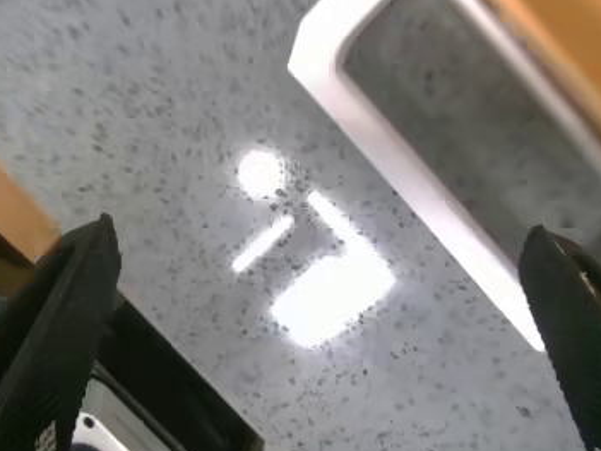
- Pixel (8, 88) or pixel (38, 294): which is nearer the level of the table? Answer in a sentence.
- Pixel (8, 88) is lower.
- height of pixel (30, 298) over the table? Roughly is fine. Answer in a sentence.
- Its height is 152 mm.
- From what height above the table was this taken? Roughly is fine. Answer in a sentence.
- The camera is at 229 mm.
